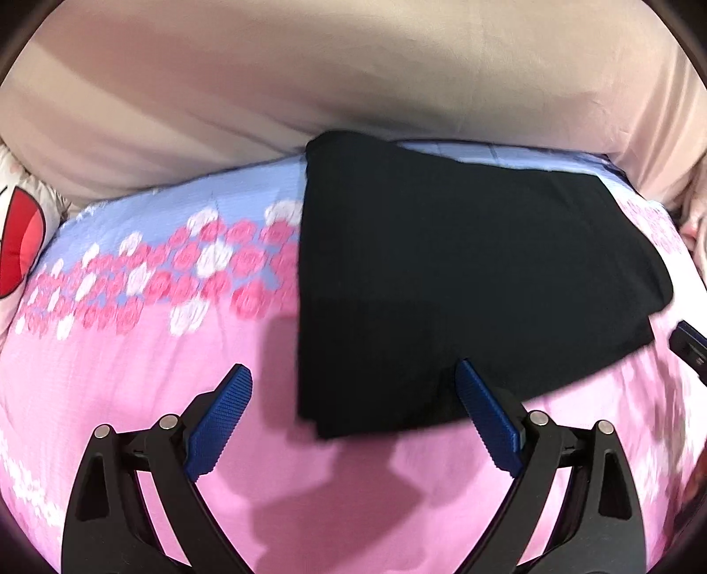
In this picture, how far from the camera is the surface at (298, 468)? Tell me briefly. The depth at the surface at (298, 468) is 123 mm.
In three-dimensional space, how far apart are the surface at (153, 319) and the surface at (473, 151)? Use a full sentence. The Euclidean distance from the surface at (153, 319) to the surface at (473, 151) measures 392 mm.
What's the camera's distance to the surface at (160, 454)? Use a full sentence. The camera is separated from the surface at (160, 454) by 51 mm.
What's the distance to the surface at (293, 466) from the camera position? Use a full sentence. The estimated depth of the surface at (293, 466) from the camera is 124 mm.
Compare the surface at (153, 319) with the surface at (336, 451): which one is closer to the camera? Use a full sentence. The surface at (153, 319) and the surface at (336, 451) differ in depth, and the closer of them is the surface at (336, 451).
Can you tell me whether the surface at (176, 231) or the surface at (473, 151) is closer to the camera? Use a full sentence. Of the surface at (176, 231) and the surface at (473, 151), the lower depth value goes to the surface at (176, 231).
